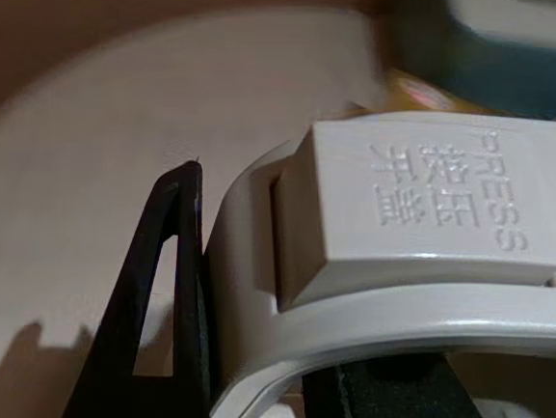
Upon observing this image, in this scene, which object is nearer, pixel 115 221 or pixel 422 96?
pixel 115 221

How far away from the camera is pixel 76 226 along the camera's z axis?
1.233ft

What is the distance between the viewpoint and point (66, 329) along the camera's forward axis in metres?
0.341

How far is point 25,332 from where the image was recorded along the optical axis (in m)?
0.333

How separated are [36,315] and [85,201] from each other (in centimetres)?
8.2

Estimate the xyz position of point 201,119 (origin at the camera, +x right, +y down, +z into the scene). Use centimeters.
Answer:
(-5.6, -6.5, 45.0)

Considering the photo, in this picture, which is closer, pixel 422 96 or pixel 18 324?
pixel 18 324

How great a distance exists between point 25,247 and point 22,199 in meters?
0.034

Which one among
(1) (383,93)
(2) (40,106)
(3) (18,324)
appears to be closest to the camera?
(3) (18,324)

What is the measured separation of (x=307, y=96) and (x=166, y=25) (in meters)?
0.135

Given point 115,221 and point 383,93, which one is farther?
point 383,93

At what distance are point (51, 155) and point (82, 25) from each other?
158mm

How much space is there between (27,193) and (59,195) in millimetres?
20

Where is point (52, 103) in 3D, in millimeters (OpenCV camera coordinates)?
(-157, -74, 421)

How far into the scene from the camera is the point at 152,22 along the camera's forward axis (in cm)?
51.0

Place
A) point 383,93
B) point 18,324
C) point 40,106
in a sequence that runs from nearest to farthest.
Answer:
1. point 18,324
2. point 40,106
3. point 383,93

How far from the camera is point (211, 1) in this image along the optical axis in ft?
1.649

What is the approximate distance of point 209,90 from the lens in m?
0.467

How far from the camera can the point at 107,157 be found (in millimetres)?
410

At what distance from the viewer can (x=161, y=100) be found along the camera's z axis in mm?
450

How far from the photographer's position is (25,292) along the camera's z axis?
0.345 m

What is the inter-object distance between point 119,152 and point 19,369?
0.160m

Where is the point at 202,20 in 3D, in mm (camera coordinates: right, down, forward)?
(-63, -155, 513)
